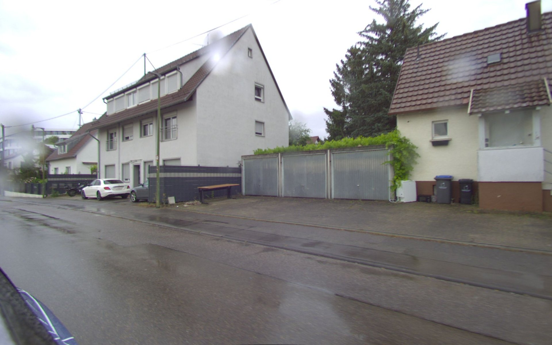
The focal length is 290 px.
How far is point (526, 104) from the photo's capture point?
28.0ft

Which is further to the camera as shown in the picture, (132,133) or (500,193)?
(132,133)

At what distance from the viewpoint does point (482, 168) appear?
9478 millimetres

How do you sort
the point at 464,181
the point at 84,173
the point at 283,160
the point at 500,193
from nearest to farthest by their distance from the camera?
the point at 500,193 < the point at 464,181 < the point at 283,160 < the point at 84,173

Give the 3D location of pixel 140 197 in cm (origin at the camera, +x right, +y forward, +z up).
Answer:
(-754, 1643, -145)

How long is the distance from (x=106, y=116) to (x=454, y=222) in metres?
29.1

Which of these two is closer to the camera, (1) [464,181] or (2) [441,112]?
(1) [464,181]

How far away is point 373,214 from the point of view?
9322 millimetres

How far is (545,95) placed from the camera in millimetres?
8498

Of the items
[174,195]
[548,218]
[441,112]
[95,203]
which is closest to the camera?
[548,218]

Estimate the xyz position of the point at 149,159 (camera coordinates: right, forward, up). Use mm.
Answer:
(-9076, 21244, 893)

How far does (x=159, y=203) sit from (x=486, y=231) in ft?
41.1

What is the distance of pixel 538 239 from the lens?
5756mm

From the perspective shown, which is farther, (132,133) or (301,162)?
(132,133)

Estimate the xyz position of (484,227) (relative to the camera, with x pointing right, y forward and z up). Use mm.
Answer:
(5276, 7129, -1363)

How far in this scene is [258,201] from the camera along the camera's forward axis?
47.2ft

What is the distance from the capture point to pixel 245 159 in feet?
56.9

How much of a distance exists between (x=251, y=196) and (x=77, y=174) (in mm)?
26907

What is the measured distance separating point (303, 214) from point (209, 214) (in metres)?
3.66

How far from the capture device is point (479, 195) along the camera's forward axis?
34.0 ft

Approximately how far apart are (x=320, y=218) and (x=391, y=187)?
4.40 meters

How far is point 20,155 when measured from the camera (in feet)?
168

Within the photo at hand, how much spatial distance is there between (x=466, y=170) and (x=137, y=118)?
71.2 ft
